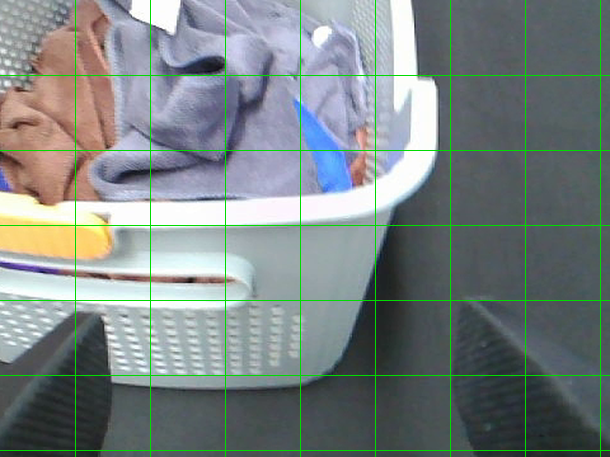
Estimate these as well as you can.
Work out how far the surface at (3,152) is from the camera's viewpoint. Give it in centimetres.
39.8

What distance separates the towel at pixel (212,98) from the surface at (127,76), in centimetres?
10.6

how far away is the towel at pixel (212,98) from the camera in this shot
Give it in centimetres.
35.5

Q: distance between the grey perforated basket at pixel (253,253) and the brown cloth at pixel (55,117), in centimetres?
23.4

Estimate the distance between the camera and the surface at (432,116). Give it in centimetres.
25.7

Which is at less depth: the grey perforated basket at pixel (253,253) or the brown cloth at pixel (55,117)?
grey perforated basket

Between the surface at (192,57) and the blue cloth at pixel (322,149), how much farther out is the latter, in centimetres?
5.6

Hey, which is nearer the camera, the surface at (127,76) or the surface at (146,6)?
surface at (146,6)

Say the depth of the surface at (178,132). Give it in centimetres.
36.6

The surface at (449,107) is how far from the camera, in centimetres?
53.5

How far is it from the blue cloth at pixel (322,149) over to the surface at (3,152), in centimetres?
20.9

